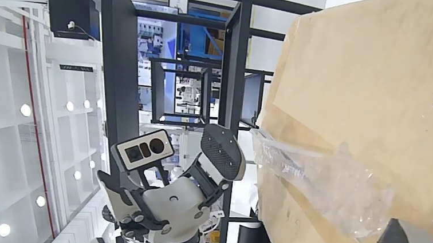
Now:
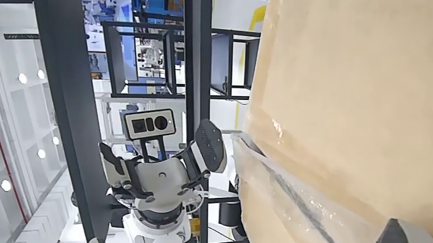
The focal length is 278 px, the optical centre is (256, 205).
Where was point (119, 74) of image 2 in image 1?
[160, 106]
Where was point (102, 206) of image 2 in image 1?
hidden
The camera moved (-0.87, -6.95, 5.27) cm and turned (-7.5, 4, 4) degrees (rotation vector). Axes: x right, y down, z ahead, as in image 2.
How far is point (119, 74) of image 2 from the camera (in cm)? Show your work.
Same point in image 1: (160, 106)
Lens distortion: too large to triangulate
Depth by eye: about 140.0 cm
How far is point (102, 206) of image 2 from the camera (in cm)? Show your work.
Same point in image 1: hidden, so can't triangulate
Depth by eye: about 84.2 cm
